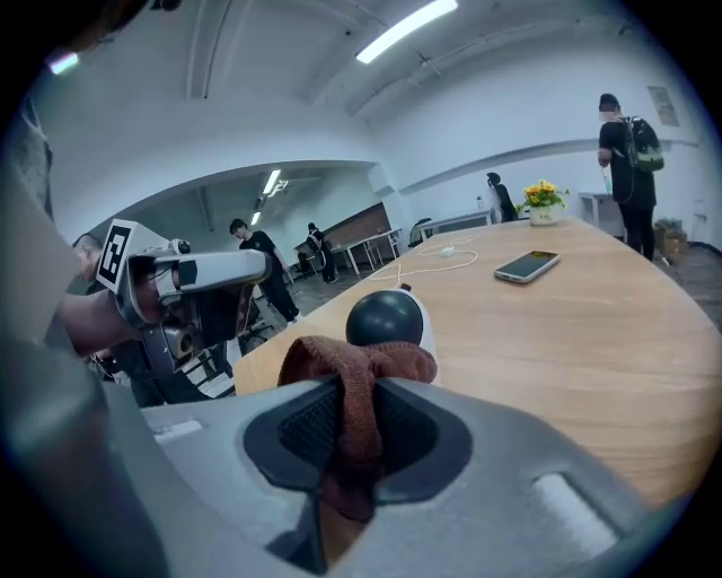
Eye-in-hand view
When the spot at (328, 139) and the cloth at (354, 371) are compared by distance to the camera, the closer is the cloth at (354, 371).
The vector from the cloth at (354, 371) to the spot at (423, 149) has a length of 3.46 metres.
From the viewpoint, the spot at (372, 136) is farther than the spot at (454, 270) by approximately 2.23 metres.
Out of the spot at (260, 173) and the spot at (337, 134), the one further from the camera is the spot at (337, 134).
Between the spot at (423, 149) and the spot at (403, 183), the nearer to the camera turns out to be the spot at (423, 149).
